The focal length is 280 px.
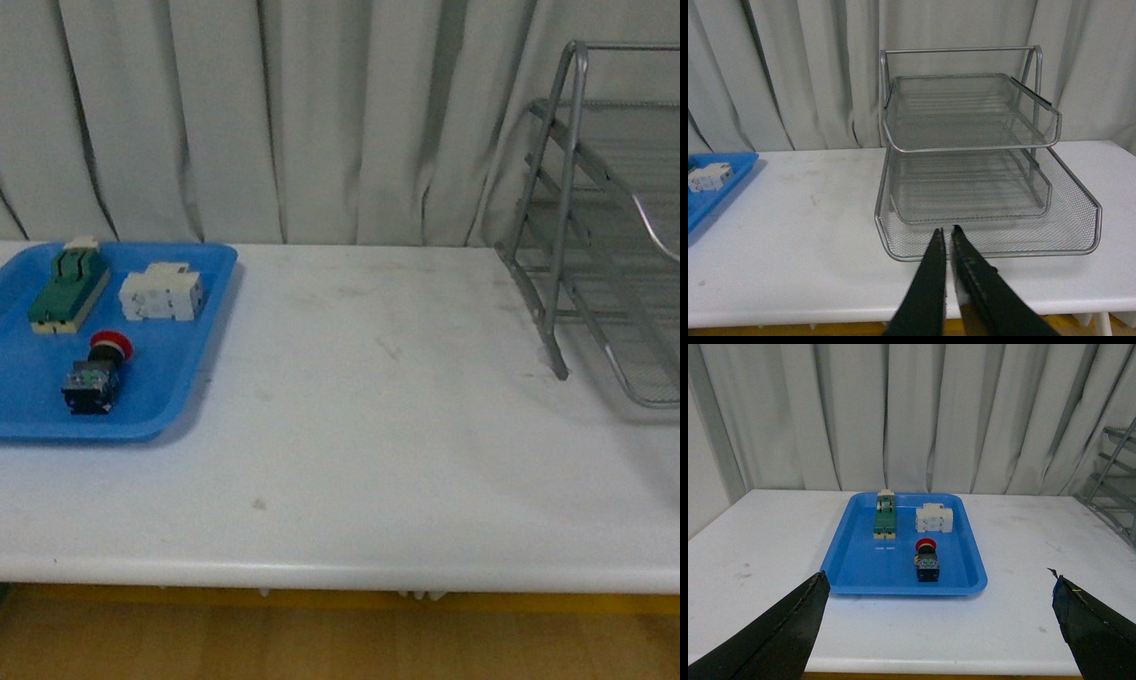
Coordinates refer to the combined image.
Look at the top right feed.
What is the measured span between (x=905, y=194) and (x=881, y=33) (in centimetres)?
34.0

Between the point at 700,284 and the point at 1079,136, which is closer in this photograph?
the point at 700,284

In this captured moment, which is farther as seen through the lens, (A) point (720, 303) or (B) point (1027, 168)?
(B) point (1027, 168)

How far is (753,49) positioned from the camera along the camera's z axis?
59.1cm

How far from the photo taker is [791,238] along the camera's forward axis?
0.47m

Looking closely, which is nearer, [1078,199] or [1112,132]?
[1078,199]

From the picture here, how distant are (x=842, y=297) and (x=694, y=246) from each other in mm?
286

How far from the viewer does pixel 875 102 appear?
663mm

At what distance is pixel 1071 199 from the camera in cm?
37.7

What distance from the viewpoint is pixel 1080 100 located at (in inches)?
25.95

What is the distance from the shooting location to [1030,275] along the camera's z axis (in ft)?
1.26

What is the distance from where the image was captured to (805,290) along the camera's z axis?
383mm

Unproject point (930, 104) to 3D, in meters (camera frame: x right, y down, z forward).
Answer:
(0.042, -0.161, 0.673)

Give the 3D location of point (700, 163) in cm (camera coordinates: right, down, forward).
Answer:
(-52.9, -2.0, 68.8)

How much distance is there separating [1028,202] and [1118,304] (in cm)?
20.6

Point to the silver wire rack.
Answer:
[967,160]

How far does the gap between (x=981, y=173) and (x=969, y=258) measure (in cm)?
54.6

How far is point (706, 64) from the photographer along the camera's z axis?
0.60 metres
